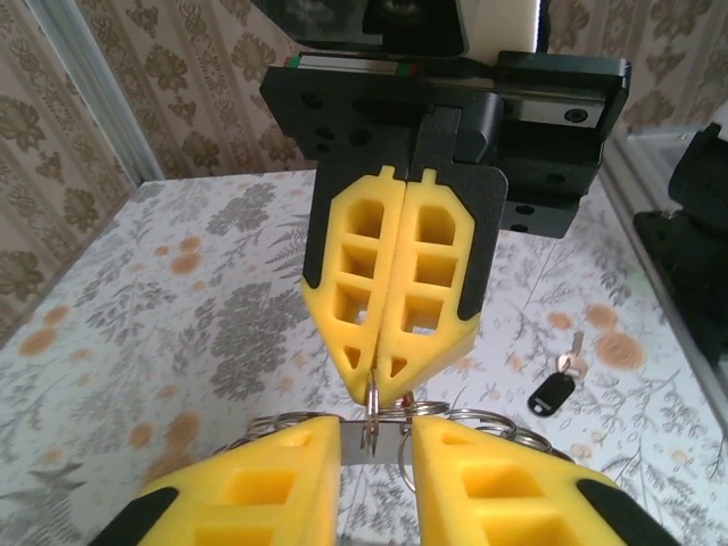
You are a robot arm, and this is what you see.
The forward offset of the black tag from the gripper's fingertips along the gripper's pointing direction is 22 centimeters.
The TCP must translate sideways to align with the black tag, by 16 centimeters to the right.
